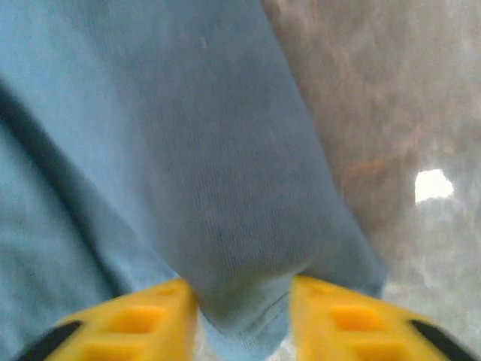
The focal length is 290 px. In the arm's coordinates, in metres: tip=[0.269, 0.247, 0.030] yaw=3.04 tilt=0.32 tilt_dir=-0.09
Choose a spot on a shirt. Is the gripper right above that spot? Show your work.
Shirt: at (225, 195)
Going straight down, the gripper lands at: (244, 288)
Error right in the image: about -0.005 m
Error up in the image: about 0.033 m
Image right, in the arm's axes = (cos(yaw), sin(yaw)) = (cos(3.04), sin(3.04)) = (-0.995, 0.101)
Image up, in the arm's axes = (-sin(yaw), cos(yaw)) = (-0.101, -0.995)
Move = error right * image right + error up * image up = -0.005 * (-0.995, 0.101) + 0.033 * (-0.101, -0.995) = (0.002, -0.033) m
New position = tip + move = (0.269, 0.247) + (0.002, -0.033) = (0.271, 0.214) m
Distance to move = sqrt(0.002^2 + (-0.033)^2) = 0.033 m
Lined up (within 0.02 m)? 0.033 >= 0.02, so no
